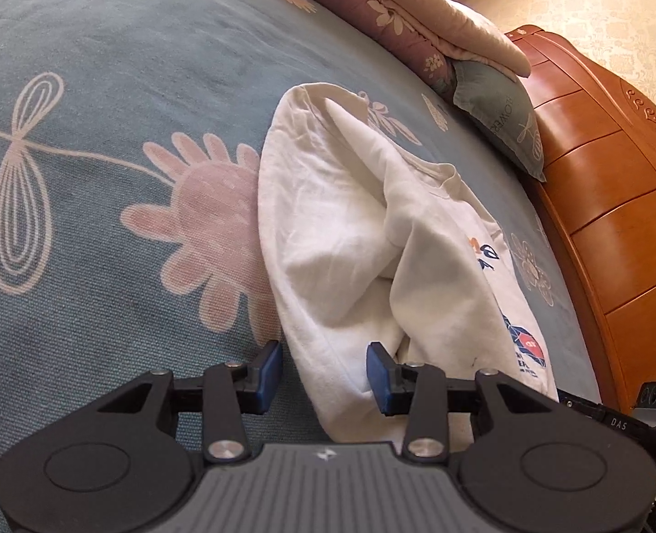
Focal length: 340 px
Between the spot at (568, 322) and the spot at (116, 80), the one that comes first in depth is the spot at (116, 80).
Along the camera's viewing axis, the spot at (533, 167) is 89.2 cm out.
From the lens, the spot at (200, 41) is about 24.4 cm away.
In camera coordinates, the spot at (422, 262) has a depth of 16.4 cm.
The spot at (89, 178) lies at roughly 13.1 cm from the camera.
